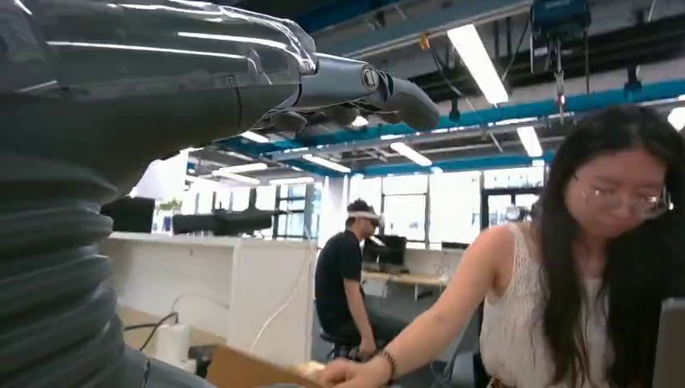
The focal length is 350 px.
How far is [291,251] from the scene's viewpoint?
60.7 cm
